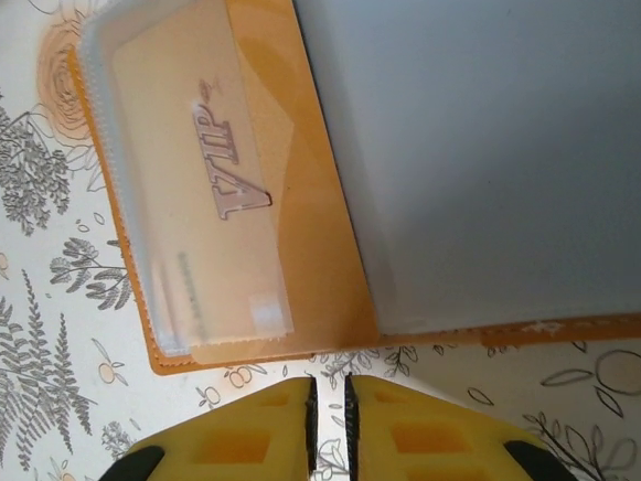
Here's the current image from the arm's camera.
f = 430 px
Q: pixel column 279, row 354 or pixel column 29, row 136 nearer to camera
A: I'd say pixel column 279, row 354.
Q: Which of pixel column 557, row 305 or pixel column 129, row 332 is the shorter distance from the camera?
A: Closer: pixel column 557, row 305
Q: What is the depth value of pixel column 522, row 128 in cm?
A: The camera is 8.1 centimeters from pixel column 522, row 128.
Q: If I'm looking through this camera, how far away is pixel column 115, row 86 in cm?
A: The camera is 10.9 centimeters from pixel column 115, row 86.
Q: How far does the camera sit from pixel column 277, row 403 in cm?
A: Looks like 7.9 centimeters.
